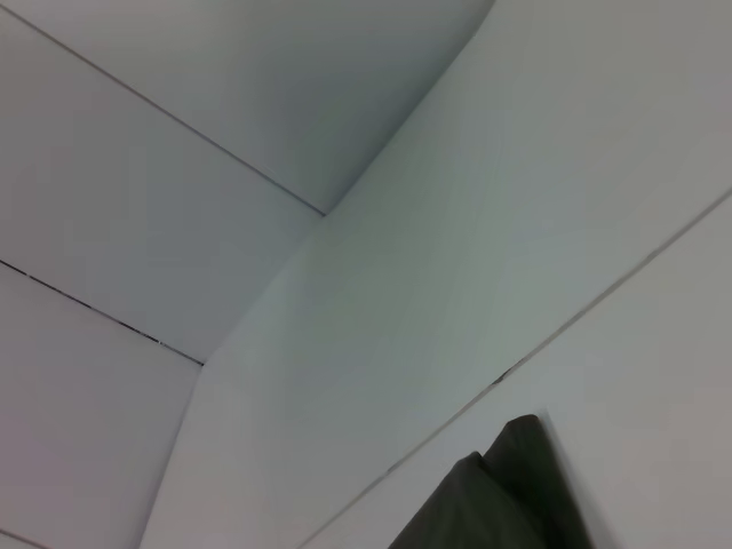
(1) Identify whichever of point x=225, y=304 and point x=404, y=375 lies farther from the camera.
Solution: Measured from the camera, the farther of point x=225, y=304 and point x=404, y=375 is point x=225, y=304.
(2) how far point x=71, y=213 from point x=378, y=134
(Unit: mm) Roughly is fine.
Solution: Point x=71, y=213 and point x=378, y=134 sit about 458 mm from each other.
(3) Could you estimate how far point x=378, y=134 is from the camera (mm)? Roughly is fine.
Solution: Point x=378, y=134 is at a depth of 940 mm.
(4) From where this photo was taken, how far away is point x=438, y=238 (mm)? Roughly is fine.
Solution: Point x=438, y=238 sits 622 mm from the camera.
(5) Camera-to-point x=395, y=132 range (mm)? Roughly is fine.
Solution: The depth of point x=395, y=132 is 935 mm.
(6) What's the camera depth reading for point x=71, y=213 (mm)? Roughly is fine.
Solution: Point x=71, y=213 appears at a camera distance of 1008 mm.
